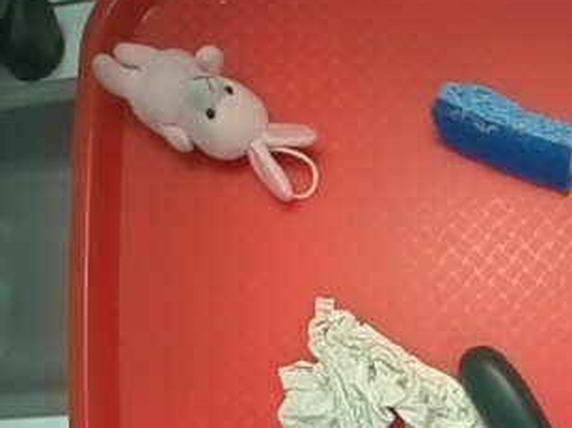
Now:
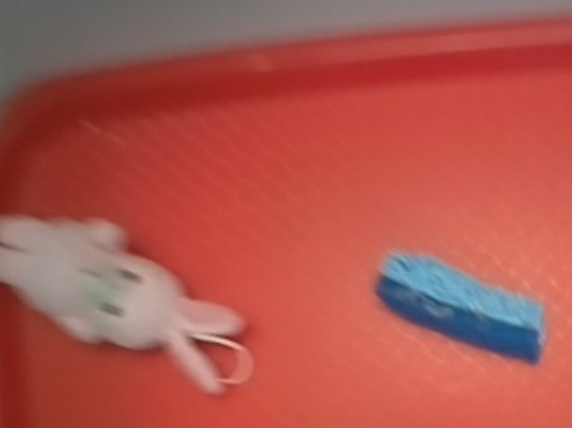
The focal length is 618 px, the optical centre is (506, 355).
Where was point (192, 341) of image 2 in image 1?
[272, 153]
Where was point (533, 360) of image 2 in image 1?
[566, 190]
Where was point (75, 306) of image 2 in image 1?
[176, 112]
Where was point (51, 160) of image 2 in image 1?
[165, 9]
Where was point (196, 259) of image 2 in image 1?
[280, 92]
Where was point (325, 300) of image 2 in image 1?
[387, 132]
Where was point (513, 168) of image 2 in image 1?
[557, 34]
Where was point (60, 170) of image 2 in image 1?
[172, 17]
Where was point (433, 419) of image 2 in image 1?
[474, 239]
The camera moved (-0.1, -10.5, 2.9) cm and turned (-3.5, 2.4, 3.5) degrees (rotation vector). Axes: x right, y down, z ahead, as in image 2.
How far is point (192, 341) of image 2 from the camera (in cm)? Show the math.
Same point in image 1: (272, 153)
Lens distortion: too large to triangulate
Depth: about 26.7 cm
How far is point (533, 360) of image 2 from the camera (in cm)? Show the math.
Same point in image 1: (566, 190)
Lens distortion: small
Without the rotation = (566, 190) rotated by (3.5, -2.4, -3.5) degrees = (529, 147)
Disparity in y = 147 - 360 = -213 px
Pixels from centre = 147 - 355 = -208 px
Depth = (focal length * move down - pixels from centre * move ahead) / disparity = (618 * (-10.5) - (-208) * 2.9) / (-213) = (-6489 - (-603.2)) / (-213) = -5885.8 / (-213) = 27.6 cm
